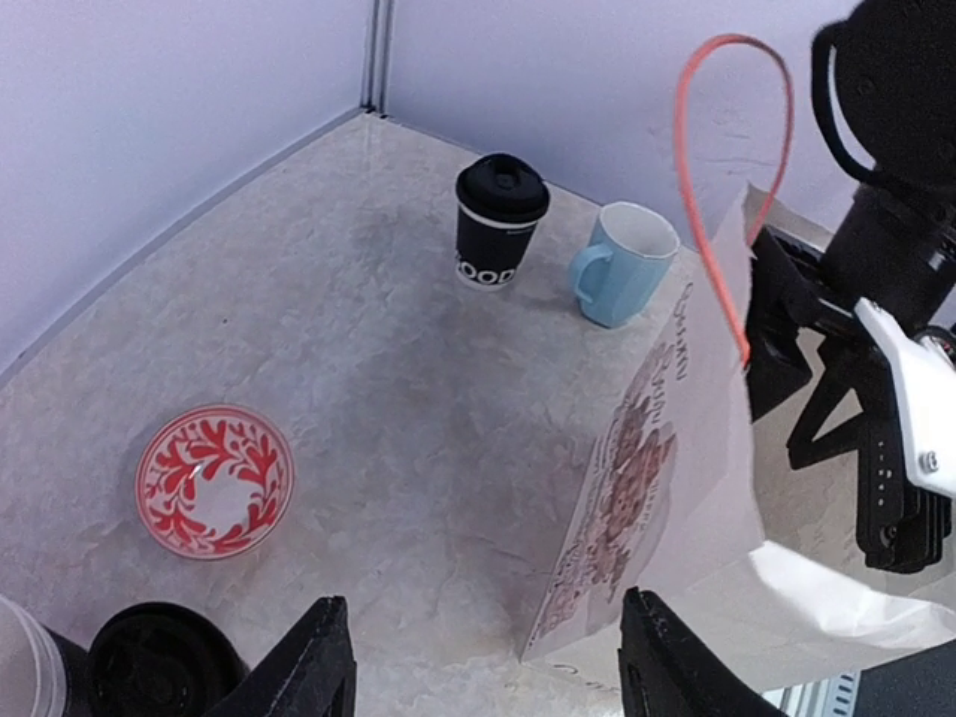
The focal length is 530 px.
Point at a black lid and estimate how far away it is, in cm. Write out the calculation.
Position in the image: (499, 187)
Endpoints: (460, 174), (548, 203)
Apparent span = sqrt((548 - 460)^2 + (203 - 174)^2) = 93 px
Physical span ≈ 8.6 cm
Distance = focal length * physical span / apparent span = 530 * 8.6 / 93 = 49.0 cm
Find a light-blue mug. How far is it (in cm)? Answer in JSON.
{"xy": [625, 260], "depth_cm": 45.6}
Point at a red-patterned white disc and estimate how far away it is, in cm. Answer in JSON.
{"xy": [217, 471], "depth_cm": 35.7}
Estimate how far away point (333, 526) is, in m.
0.368
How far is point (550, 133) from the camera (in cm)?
73.2
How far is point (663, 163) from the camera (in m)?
0.684
